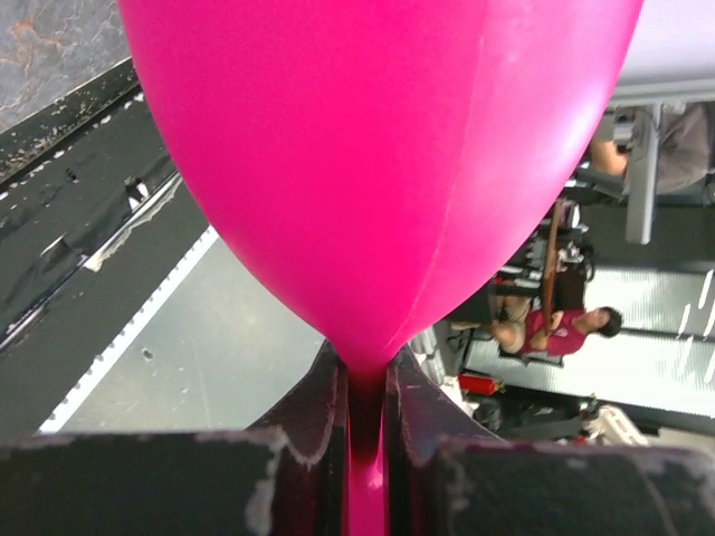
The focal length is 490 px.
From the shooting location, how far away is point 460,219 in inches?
2.80

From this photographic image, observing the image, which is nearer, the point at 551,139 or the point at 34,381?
the point at 551,139

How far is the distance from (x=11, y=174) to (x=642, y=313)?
4.512 meters

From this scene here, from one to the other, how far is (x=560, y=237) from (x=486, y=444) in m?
3.708

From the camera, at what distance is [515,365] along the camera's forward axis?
4.149m

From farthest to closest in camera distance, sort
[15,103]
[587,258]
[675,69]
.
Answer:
[587,258] > [675,69] > [15,103]

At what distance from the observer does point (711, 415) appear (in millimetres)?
3491

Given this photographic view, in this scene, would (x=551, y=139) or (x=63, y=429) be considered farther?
(x=63, y=429)

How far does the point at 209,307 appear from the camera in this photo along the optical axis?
41.6cm

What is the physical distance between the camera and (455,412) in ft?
0.252

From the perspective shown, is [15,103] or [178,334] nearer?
[15,103]

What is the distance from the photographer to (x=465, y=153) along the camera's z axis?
65mm

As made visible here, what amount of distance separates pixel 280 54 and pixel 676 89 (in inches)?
32.33

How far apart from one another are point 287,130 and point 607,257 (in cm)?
458.7

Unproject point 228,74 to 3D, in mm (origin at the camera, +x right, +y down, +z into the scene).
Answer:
(-17, -26, 65)

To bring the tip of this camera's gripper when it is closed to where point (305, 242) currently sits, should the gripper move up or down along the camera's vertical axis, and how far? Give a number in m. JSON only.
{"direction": "up", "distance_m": 0.023}

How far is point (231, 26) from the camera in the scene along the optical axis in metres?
0.062

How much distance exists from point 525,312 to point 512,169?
12.658ft

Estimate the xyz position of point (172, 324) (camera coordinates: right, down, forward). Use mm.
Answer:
(-144, 44, 382)

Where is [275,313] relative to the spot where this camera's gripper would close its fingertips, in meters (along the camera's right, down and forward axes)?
(-0.087, 0.027, 0.349)

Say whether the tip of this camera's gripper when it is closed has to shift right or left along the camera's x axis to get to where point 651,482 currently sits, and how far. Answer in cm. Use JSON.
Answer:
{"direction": "right", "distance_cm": 1.6}

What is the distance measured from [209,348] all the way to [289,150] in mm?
380

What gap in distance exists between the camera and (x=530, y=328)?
3635mm

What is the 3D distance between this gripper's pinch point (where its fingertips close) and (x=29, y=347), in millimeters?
240

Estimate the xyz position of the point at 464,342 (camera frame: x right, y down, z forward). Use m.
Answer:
(0.973, 0.677, 4.380)

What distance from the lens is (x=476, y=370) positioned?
4.344 m

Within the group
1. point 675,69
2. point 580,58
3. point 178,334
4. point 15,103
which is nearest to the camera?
point 580,58
